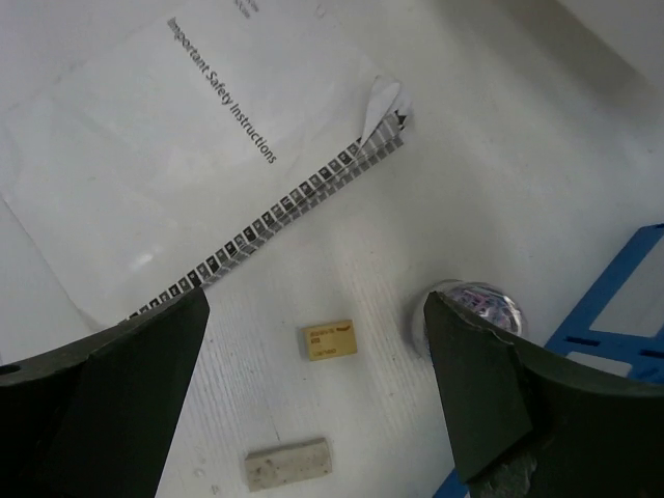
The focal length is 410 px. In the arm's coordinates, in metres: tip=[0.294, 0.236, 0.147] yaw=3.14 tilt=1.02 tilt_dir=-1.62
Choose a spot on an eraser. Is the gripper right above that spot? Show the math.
Eraser: at (333, 339)
Spot straight below the gripper: (309, 304)
Offset right in the picture: about 0.016 m
Offset up in the picture: about -0.023 m
Picture right, in the arm's axes = (cos(yaw), sin(yaw)) = (cos(3.14), sin(3.14)) = (-1.000, 0.002)
Picture up, in the arm's axes = (-sin(yaw), cos(yaw)) = (-0.002, -1.000)
Move = offset right * picture right + offset up * picture up = 0.016 * (-1.000, 0.002) + (-0.023) * (-0.002, -1.000) = (-0.016, 0.023) m
Goal = tip + move = (0.294, 0.236) + (-0.016, 0.023) = (0.278, 0.259) m
Length of the move = sqrt((-0.016)^2 + 0.023^2) = 0.028 m
Lined up (within 0.02 m)? 0.028 >= 0.02, so no
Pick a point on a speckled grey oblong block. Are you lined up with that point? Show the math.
Speckled grey oblong block: at (282, 466)
Spot straight below the gripper: (309, 304)
Offset right in the picture: about -0.016 m
Offset up in the picture: about -0.103 m
Picture right, in the arm's axes = (cos(yaw), sin(yaw)) = (cos(3.14), sin(3.14)) = (-1.000, 0.002)
Picture up, in the arm's axes = (-sin(yaw), cos(yaw)) = (-0.002, -1.000)
Move = offset right * picture right + offset up * picture up = -0.016 * (-1.000, 0.002) + (-0.103) * (-0.002, -1.000) = (0.016, 0.103) m
Goal = tip + move = (0.294, 0.236) + (0.016, 0.103) = (0.310, 0.339) m
Length of the move = sqrt(0.016^2 + 0.103^2) = 0.104 m
Lined up (within 0.02 m)? 0.104 >= 0.02, so no
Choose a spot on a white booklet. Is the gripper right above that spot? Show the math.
White booklet: at (160, 163)
Spot straight below the gripper: (309, 304)
Offset right in the picture: about -0.103 m
Offset up in the picture: about 0.095 m
Picture right, in the arm's axes = (cos(yaw), sin(yaw)) = (cos(3.14), sin(3.14)) = (-1.000, 0.002)
Picture up, in the arm's axes = (-sin(yaw), cos(yaw)) = (-0.002, -1.000)
Move = offset right * picture right + offset up * picture up = -0.103 * (-1.000, 0.002) + 0.095 * (-0.002, -1.000) = (0.103, -0.095) m
Goal = tip + move = (0.294, 0.236) + (0.103, -0.095) = (0.397, 0.141) m
Length of the move = sqrt(0.103^2 + (-0.095)^2) = 0.140 m
Lined up (within 0.02 m)? 0.140 >= 0.02, so no
